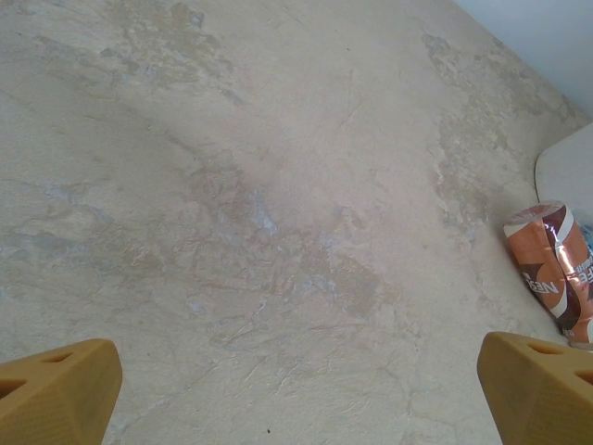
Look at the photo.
1. What is the Euclidean distance between the point at (328, 351) and the point at (193, 144), in inches?
~6.7 inches.
2. What's the z-distance of the point at (193, 144) from the camera, in inches?
~9.9 inches.
3. Give the depth of the point at (331, 285) relative to the camera. Answer in inches.
~10.4 inches.
